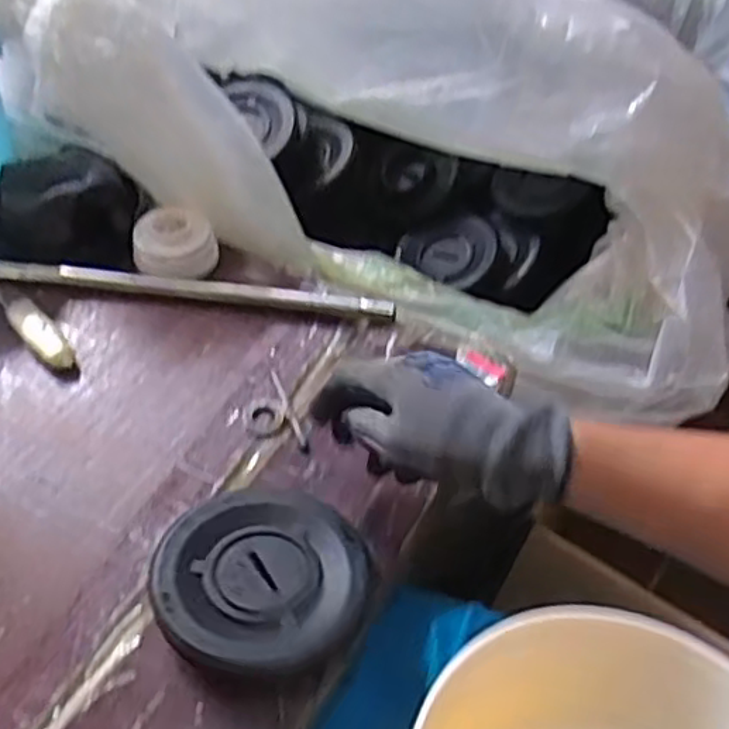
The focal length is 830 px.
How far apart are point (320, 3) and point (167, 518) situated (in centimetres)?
47.1

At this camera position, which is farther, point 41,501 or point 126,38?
point 126,38

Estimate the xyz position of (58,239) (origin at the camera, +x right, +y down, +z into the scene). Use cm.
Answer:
(-24.8, -9.9, 69.3)

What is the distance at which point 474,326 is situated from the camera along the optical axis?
27.39 inches

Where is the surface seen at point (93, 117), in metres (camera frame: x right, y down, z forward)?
(-0.209, -0.188, 0.667)

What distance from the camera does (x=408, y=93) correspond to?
0.759 metres

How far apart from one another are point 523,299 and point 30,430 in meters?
0.571

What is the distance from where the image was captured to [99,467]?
1.899 feet

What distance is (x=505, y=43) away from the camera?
0.741 m

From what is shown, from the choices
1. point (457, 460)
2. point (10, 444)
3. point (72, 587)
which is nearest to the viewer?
point (457, 460)

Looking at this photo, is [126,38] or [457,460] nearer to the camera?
[457,460]

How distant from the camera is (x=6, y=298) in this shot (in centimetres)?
67.4

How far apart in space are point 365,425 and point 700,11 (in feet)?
4.747

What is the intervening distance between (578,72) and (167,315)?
41.3 centimetres

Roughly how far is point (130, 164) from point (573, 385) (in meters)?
0.403

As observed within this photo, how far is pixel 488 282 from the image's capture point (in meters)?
0.967

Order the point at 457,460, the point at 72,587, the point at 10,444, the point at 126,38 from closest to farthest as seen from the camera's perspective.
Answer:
the point at 457,460 < the point at 72,587 < the point at 10,444 < the point at 126,38

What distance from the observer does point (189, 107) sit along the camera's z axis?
2.246 ft

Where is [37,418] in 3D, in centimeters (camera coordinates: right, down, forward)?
(-23.5, 4.1, 60.4)

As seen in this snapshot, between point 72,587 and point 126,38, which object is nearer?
point 72,587

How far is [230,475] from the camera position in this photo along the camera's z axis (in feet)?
1.895

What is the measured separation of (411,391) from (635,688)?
0.745ft

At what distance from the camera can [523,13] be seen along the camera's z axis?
2.428ft
